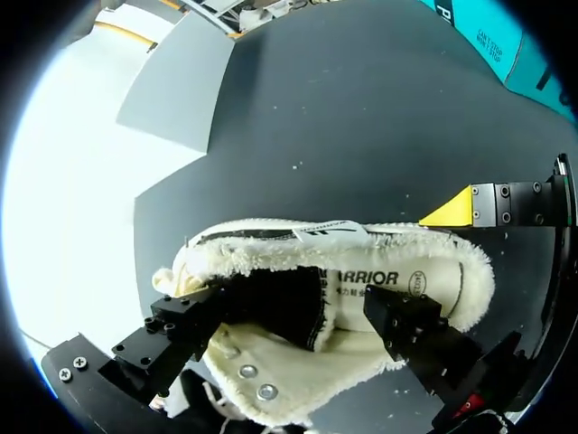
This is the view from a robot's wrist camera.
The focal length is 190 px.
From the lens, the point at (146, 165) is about 8.8 inches away.
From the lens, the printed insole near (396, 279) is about 4.0 inches away.
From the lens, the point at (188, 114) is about 7.7 inches away.
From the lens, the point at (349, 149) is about 5.6 inches away.
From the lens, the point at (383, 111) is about 5.1 inches away.
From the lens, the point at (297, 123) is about 6.6 inches away.
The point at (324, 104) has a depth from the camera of 6.1 inches.
